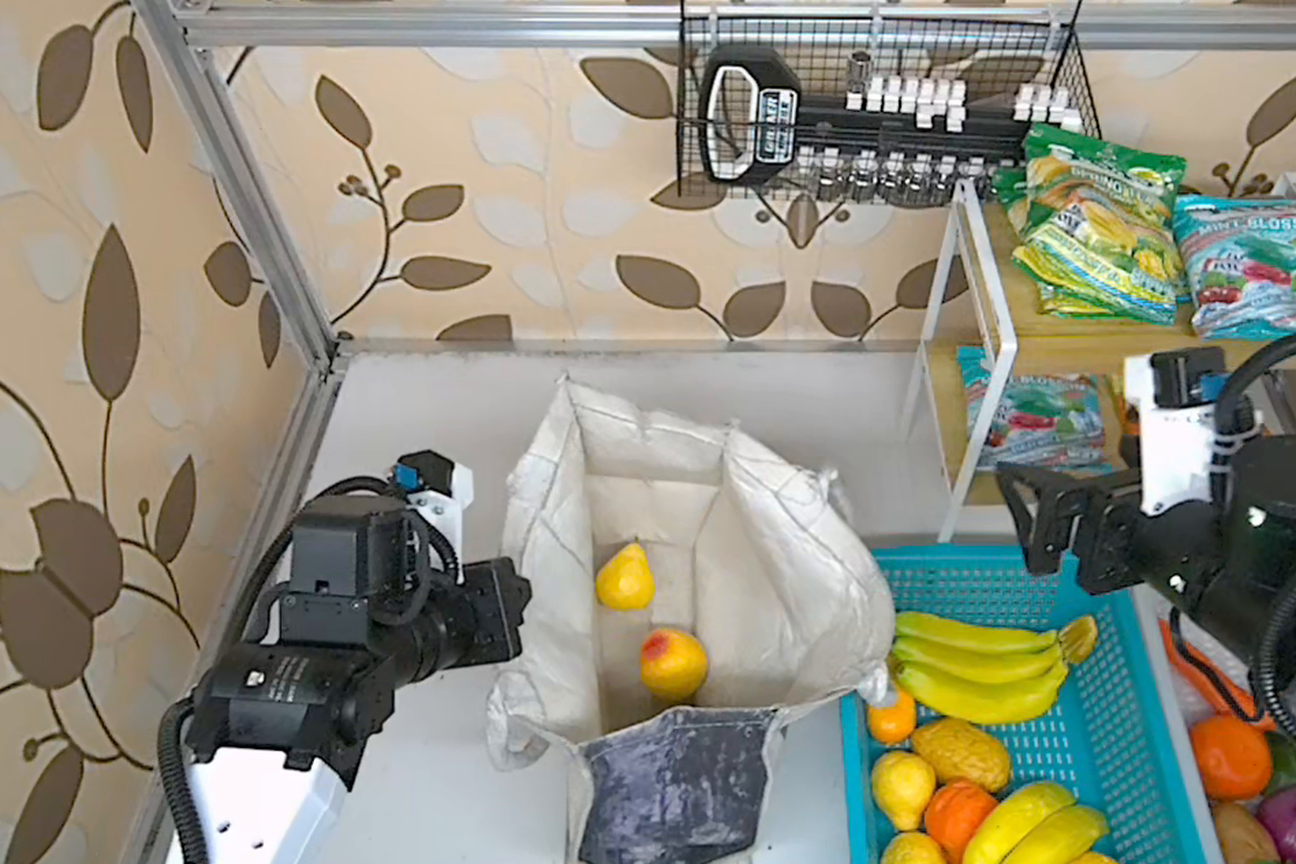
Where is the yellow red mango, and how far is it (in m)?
(673, 664), 0.897 m
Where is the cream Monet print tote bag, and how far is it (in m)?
(772, 558), 0.840 m
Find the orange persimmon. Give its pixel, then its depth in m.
(956, 811), 0.814 m
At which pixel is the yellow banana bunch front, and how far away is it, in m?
(1029, 836), 0.786 m
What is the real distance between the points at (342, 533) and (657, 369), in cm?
69.2
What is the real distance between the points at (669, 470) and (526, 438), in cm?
14.1
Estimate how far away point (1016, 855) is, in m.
0.775
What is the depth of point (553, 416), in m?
0.793
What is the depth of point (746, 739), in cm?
70.3
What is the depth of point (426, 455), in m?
0.679
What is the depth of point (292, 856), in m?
0.468
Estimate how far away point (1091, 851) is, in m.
0.798
